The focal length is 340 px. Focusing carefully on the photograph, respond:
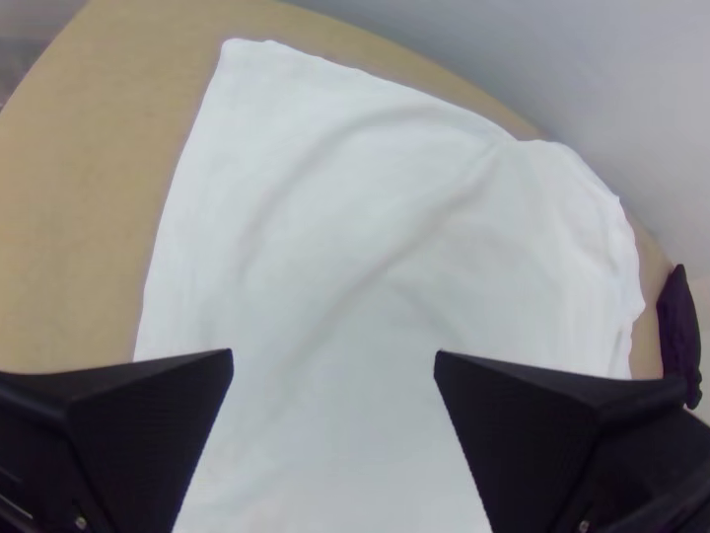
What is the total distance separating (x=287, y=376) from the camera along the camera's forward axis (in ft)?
0.728

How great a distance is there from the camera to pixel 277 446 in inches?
8.26

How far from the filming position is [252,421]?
20.8 cm

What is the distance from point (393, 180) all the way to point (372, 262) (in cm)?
7.5

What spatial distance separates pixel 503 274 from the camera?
11.74 inches

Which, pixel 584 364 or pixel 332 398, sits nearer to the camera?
pixel 332 398

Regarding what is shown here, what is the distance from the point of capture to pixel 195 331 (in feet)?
0.679

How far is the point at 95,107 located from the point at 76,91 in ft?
0.121

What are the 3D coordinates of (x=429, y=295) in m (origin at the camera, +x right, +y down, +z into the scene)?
(0.060, 0.023, 0.269)

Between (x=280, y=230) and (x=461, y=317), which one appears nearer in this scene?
(x=280, y=230)

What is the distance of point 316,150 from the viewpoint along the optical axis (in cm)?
26.0

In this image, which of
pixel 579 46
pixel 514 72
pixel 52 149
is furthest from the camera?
pixel 514 72

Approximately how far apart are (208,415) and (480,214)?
0.288 meters

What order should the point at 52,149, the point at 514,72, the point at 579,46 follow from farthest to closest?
the point at 514,72
the point at 579,46
the point at 52,149

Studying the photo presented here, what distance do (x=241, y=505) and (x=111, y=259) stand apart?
20.1 centimetres

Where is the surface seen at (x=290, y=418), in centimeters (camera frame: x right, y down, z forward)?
(-4.4, 10.6, 21.7)

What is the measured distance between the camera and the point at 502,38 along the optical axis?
0.976ft

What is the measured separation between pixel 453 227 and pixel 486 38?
237mm

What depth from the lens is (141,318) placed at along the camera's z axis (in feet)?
0.642

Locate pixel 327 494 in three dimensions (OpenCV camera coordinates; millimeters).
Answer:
(-18, 171, 213)

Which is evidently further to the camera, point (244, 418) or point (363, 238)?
point (363, 238)

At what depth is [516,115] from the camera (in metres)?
0.364

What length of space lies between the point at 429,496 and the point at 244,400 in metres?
0.178
